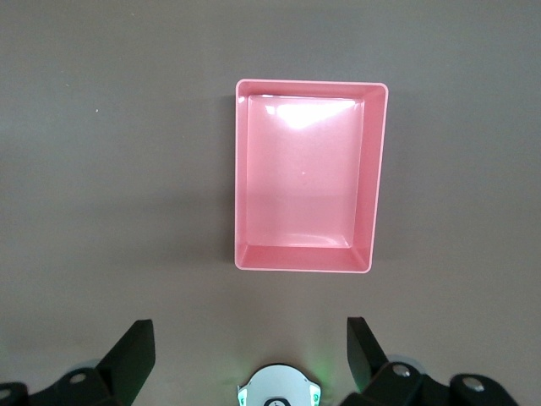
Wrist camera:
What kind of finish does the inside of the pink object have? Smooth and glossy
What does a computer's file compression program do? It makes files take up less storage space.
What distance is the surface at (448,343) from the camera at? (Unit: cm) 71.9cm
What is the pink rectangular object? A shallow bin
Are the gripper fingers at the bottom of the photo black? Yes, both gripper fingers are black.
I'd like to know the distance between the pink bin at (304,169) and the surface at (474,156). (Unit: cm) 32.9cm
